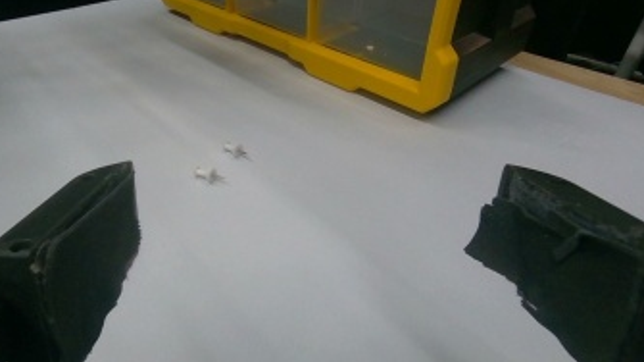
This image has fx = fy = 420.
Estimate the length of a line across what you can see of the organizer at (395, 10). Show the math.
Physical size ≈ 34.7 cm
Opposite edges: (191, 21), (531, 21)
Size in pixels = 531 - 191 = 340 px
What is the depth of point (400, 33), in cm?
30.8
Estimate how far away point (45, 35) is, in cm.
49.0
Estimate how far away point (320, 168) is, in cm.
27.2
